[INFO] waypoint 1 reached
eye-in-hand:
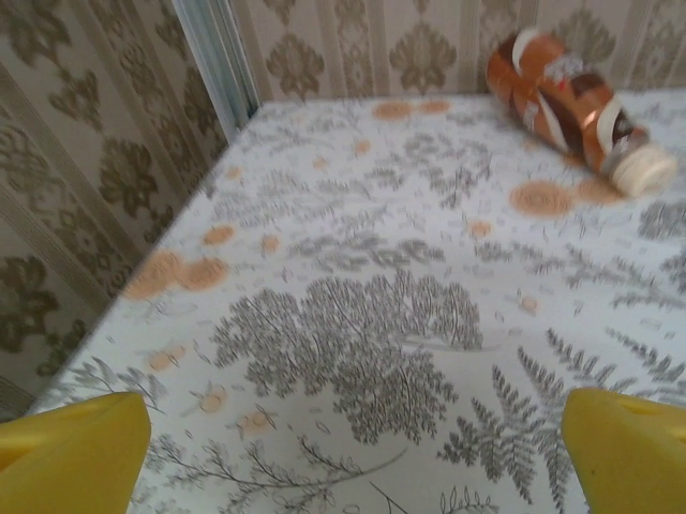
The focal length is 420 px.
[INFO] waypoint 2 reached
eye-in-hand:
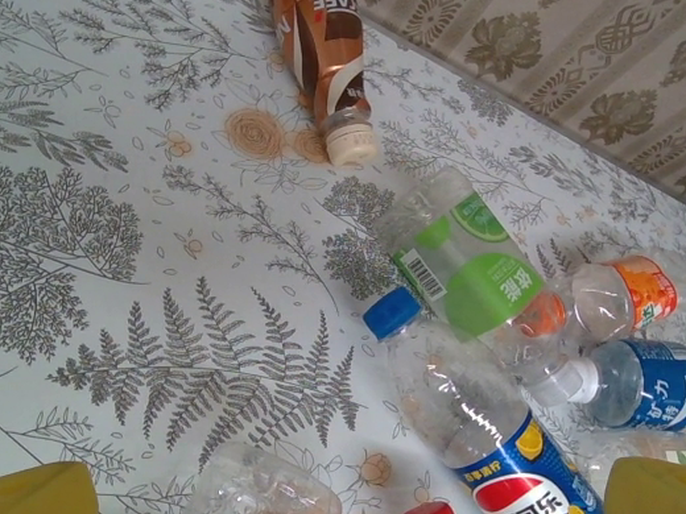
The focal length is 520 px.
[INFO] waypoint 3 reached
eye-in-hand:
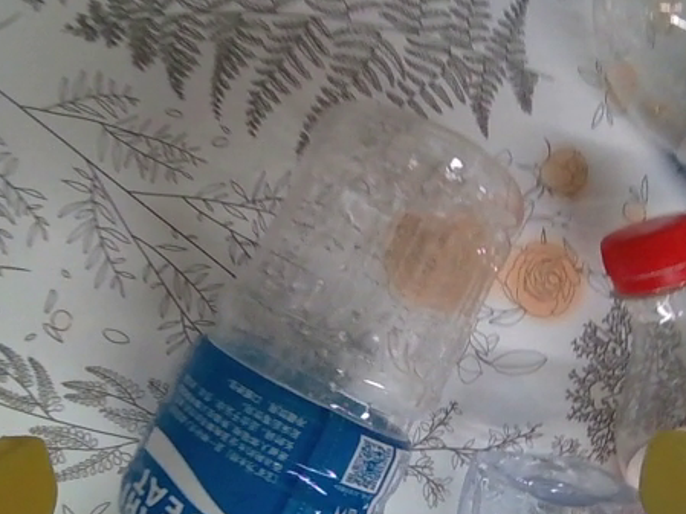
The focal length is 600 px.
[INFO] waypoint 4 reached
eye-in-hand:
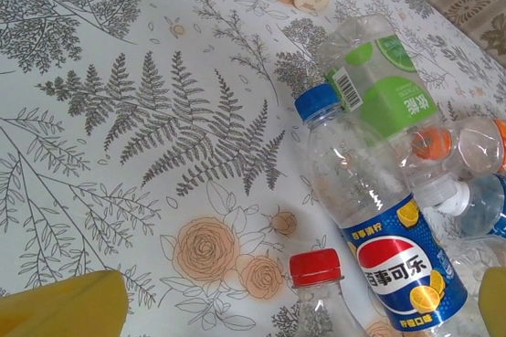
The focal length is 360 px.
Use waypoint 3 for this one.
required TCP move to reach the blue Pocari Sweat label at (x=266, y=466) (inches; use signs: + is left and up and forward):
0.7, -1.0, 1.0
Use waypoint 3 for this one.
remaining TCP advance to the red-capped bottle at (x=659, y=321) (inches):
3.4
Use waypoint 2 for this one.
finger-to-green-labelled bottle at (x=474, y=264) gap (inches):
8.9
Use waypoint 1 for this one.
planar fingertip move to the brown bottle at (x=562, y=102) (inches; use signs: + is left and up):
-5.9, 1.7
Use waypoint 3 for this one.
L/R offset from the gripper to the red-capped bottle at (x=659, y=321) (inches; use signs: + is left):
-3.9
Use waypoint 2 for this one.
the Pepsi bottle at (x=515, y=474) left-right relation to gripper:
right
